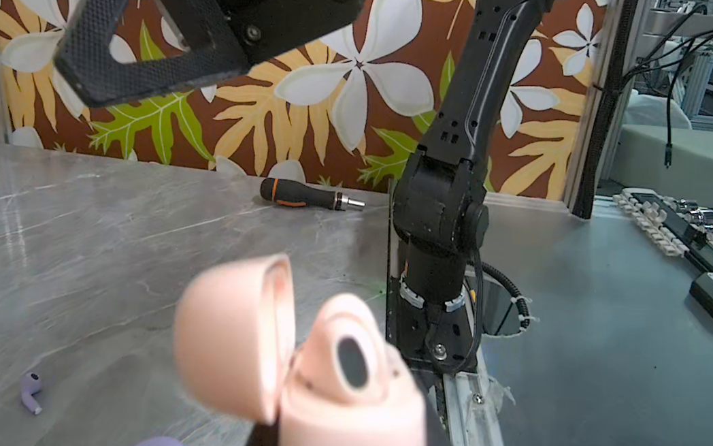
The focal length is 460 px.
<question>Is the spot at pixel (286, 120) or is the spot at pixel (326, 316) the farther one from the camera?</question>
<answer>the spot at pixel (286, 120)</answer>
<question>As seen in the photo, which lies farther from the camera: the spot at pixel (228, 351) or the spot at pixel (541, 406)?</question>
<answer>the spot at pixel (541, 406)</answer>
<question>Looking at this photo, what's the depth of the spot at pixel (423, 344)? (in inches)</question>
<answer>17.9 in</answer>
